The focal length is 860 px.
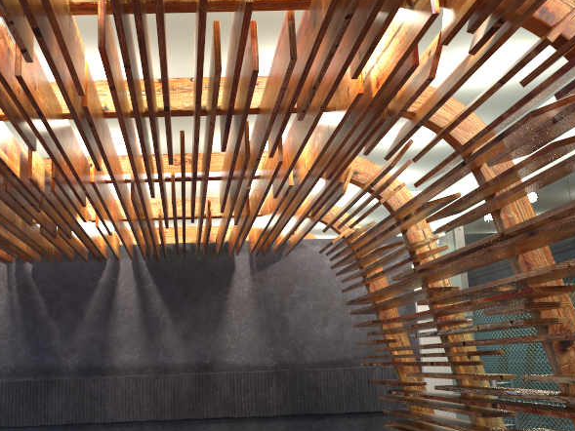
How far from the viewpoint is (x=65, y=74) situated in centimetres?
333

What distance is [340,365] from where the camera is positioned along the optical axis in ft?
30.0

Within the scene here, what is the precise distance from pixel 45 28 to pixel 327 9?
37.7 inches

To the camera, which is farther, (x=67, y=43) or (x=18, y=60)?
(x=18, y=60)

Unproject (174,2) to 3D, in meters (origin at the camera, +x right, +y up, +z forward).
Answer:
(-0.40, 0.76, 2.99)

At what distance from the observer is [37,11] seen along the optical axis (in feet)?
8.74

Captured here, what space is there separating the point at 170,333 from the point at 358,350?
197cm

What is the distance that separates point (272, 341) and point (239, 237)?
181 cm

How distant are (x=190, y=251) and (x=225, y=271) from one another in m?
0.42

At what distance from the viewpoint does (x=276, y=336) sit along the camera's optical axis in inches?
359

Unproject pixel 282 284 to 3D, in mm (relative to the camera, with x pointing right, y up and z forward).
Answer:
(-59, -722, 9222)

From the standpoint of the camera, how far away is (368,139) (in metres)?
4.46

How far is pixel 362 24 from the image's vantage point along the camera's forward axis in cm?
289

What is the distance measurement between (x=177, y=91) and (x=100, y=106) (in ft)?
1.40

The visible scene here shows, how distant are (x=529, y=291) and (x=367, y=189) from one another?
1.79 meters

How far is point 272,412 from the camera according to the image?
897 centimetres

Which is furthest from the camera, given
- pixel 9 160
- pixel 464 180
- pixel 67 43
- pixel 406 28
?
pixel 464 180

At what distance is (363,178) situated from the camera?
6.09 meters

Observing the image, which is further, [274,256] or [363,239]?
[274,256]

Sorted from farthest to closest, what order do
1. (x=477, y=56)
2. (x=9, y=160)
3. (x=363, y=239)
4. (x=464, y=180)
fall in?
(x=464, y=180), (x=363, y=239), (x=9, y=160), (x=477, y=56)

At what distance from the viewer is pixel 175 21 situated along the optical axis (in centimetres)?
435

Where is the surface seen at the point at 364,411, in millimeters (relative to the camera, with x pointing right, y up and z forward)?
(772, -1982, 9082)

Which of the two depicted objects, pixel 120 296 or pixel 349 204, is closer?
pixel 349 204
